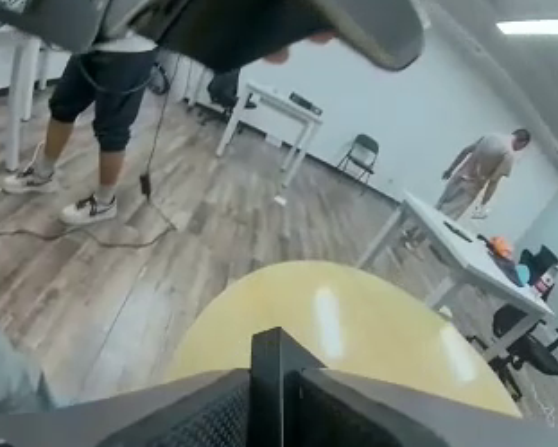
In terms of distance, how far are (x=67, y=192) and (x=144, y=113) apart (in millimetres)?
1814

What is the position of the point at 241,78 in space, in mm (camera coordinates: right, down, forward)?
(-561, -2187, 3797)

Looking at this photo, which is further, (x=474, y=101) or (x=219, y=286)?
(x=474, y=101)

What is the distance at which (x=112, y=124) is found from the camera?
3.485ft

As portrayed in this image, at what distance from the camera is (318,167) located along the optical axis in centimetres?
428.7

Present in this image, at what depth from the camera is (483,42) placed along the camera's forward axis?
2.996 meters

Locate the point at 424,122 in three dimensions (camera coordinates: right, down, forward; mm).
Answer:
(2443, -1713, 4131)

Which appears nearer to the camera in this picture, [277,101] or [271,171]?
[277,101]

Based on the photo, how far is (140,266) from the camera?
45.81 inches

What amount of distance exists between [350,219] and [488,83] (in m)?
3.715

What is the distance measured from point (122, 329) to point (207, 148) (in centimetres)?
220.6

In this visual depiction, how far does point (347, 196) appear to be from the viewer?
3731 millimetres

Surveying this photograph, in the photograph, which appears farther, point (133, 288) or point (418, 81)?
point (418, 81)

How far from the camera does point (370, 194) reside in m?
4.545

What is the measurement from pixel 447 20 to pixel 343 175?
2.880 meters

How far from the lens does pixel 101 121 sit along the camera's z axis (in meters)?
1.042

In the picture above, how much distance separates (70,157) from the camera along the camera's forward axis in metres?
1.498

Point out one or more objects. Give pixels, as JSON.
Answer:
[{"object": "table", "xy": [327, 309]}]
